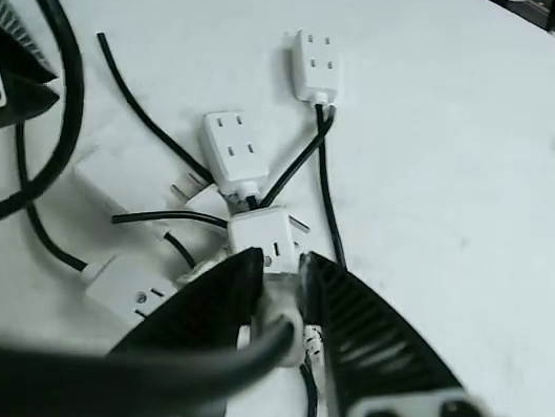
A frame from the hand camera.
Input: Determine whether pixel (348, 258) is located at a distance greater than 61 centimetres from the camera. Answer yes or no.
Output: No.
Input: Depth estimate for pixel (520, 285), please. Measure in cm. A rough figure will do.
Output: ~30 centimetres.
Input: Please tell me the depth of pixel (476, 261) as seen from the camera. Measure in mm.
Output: ~299 millimetres.
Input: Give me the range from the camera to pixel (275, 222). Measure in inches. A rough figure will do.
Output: ~9 inches.
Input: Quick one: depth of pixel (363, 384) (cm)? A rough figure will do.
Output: ~8 centimetres.
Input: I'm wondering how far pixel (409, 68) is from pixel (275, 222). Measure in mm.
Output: ~199 millimetres.
